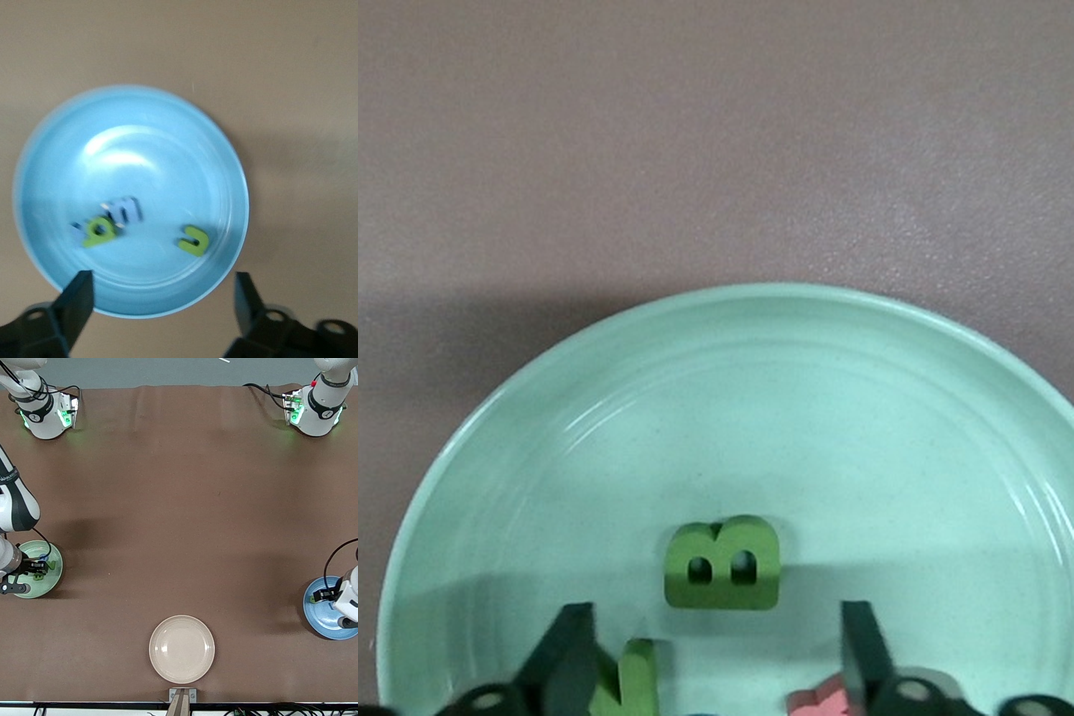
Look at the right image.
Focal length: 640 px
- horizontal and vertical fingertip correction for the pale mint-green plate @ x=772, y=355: 14 mm right; 70 mm up
